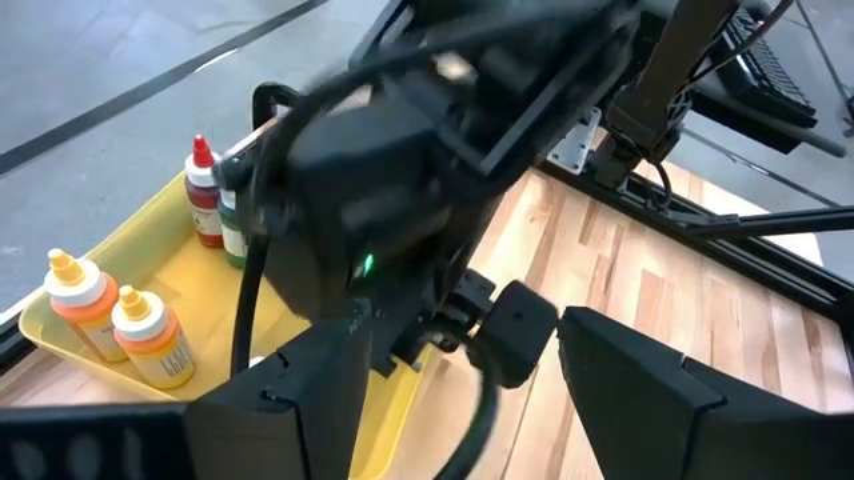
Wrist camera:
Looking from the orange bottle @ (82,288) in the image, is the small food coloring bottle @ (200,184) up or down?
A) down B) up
B
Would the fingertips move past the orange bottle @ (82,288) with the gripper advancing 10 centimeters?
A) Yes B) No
B
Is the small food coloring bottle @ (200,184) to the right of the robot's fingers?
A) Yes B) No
B
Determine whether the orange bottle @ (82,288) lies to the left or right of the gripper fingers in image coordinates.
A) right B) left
B
